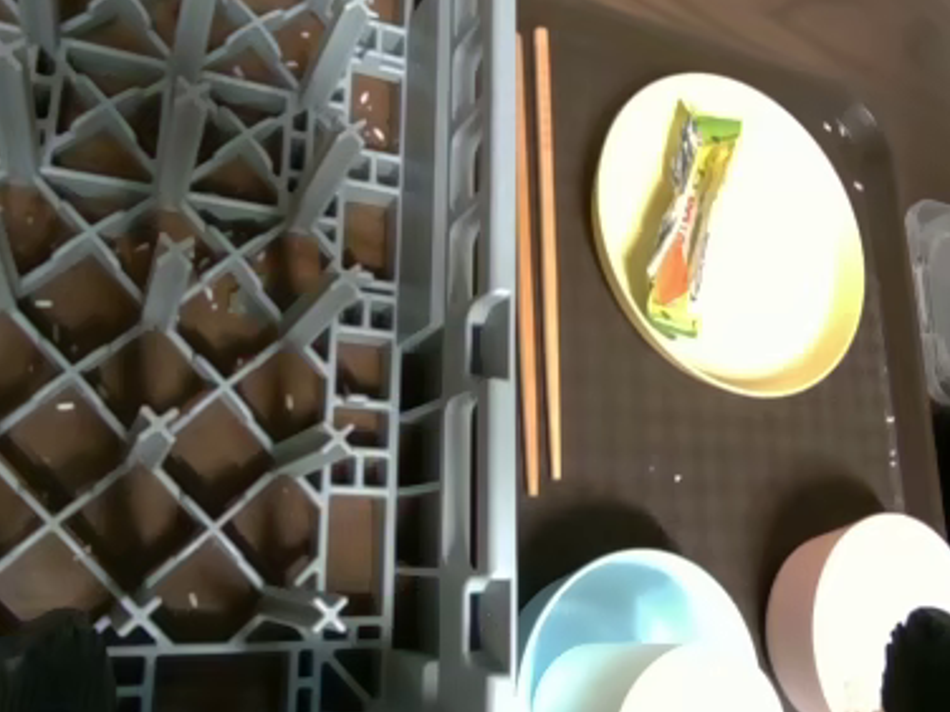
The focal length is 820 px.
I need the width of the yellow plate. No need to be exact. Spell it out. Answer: Eighteen centimetres.
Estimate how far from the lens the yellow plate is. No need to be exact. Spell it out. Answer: Forty-seven centimetres.
